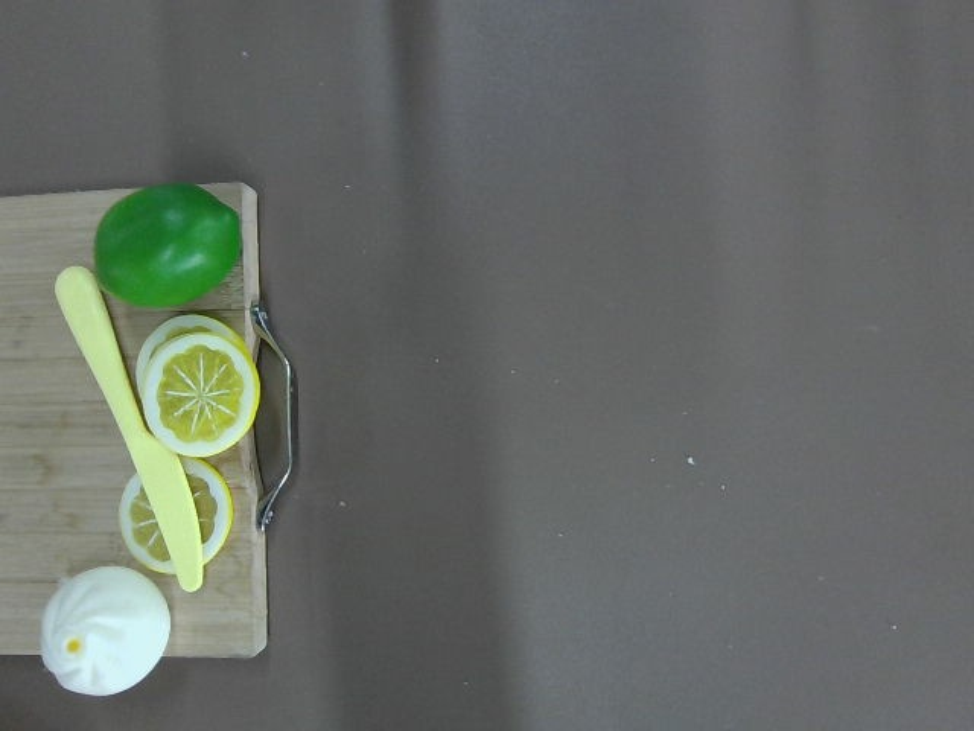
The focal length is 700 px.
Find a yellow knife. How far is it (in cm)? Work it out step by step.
Pixel: (76, 288)
Edges: (70, 267), (202, 575)
Size in the image = sqrt((202 - 70)**2 + (575 - 267)**2) = 335 px
Actual size ~ 16.9 cm
Distance = focal length * actual size / size in the image = 700 * 16.9 / 335 = 35.3 cm
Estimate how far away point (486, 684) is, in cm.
35.4
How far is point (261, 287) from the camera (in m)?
0.37
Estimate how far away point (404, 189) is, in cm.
36.4
